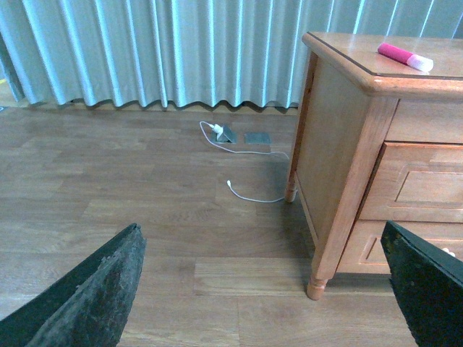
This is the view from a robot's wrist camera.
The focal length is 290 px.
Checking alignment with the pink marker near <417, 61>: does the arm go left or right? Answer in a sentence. In this image, the pink marker near <417, 61> sits on the gripper's right.
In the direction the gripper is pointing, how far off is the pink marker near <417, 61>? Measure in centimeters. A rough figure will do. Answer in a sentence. Depth-wise, along the approach, the pink marker near <417, 61> lies in front of the fingers by 34 cm.
